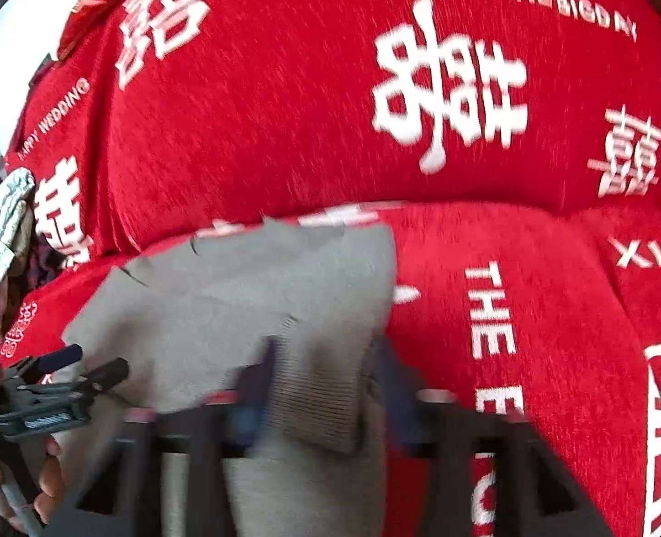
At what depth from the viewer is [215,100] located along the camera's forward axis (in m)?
0.286

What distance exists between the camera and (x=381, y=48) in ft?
0.767

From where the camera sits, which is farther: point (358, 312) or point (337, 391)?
point (358, 312)

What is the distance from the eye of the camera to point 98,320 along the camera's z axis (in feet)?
0.895

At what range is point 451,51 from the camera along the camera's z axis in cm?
22.1

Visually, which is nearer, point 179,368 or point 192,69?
point 179,368

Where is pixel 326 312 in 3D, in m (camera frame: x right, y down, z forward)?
(-0.003, 0.035, 0.223)

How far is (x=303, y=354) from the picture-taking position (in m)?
0.196

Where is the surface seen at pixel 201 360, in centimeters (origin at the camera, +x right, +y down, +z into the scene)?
(-10.8, 7.7, 21.0)

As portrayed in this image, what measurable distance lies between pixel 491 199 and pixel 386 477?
0.338 metres

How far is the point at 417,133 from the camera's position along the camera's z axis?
27.3cm

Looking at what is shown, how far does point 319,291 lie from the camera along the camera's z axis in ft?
0.797

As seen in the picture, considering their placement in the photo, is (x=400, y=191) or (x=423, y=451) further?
(x=400, y=191)

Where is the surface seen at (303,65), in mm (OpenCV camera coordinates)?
(-29, -227, 255)

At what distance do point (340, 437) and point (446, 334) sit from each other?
0.345 feet

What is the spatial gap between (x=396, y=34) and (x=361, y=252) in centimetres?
24.8

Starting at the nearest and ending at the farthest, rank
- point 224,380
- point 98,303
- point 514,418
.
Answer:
point 514,418 < point 224,380 < point 98,303

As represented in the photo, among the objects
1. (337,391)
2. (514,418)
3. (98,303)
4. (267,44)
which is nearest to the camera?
(514,418)

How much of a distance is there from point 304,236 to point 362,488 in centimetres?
25.3

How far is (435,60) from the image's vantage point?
0.229 m

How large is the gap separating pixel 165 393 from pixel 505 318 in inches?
11.09

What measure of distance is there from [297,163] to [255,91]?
0.105 metres

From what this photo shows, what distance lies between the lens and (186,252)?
37.1 centimetres
